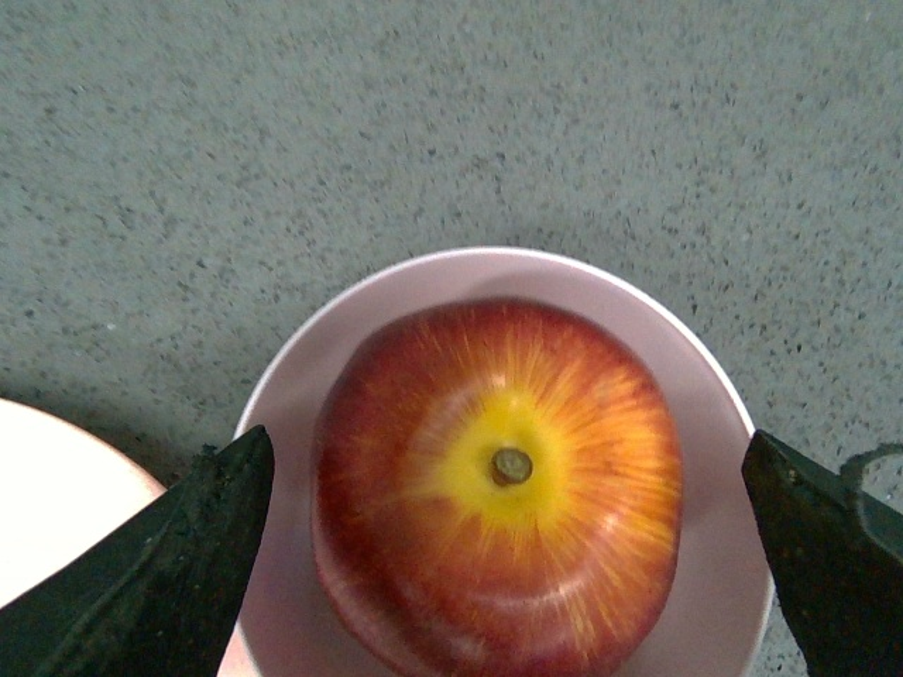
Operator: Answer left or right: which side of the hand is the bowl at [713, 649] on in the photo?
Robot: right
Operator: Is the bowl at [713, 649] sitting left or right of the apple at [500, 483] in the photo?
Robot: right
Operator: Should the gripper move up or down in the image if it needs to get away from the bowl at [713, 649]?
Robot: up
